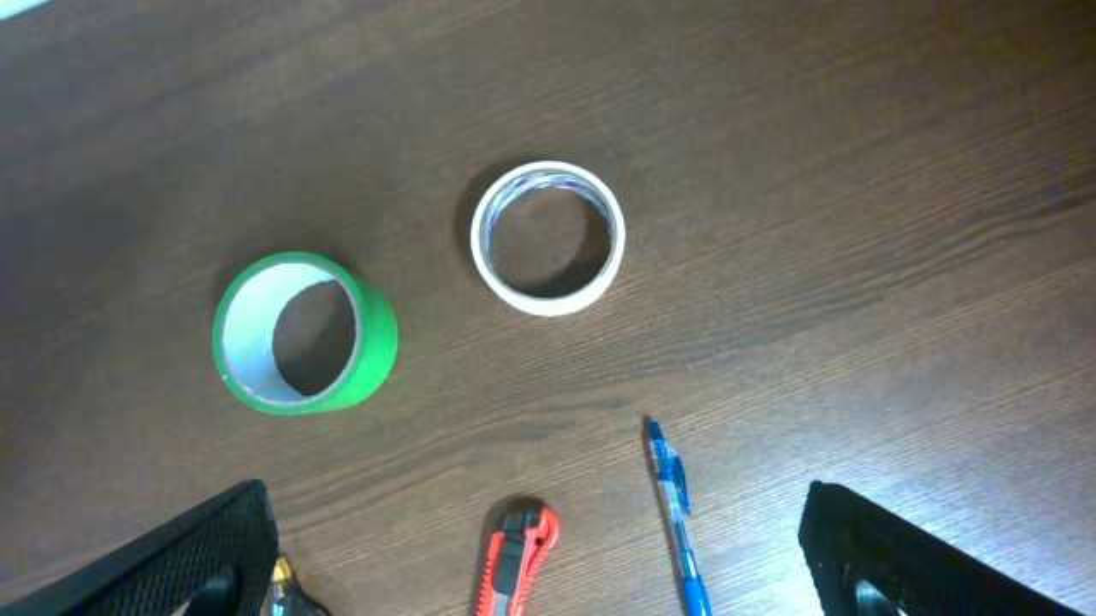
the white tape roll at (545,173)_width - 8.9 centimetres.
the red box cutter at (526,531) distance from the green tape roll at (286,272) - 20.4 centimetres.
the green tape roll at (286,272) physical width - 9.8 centimetres.
